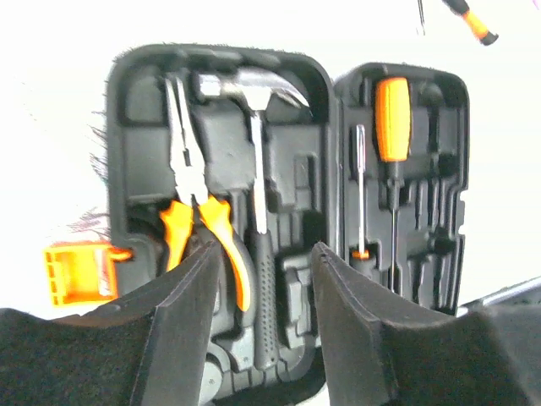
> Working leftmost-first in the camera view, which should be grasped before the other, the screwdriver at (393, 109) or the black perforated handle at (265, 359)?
the black perforated handle
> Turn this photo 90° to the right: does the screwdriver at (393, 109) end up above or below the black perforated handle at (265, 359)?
below
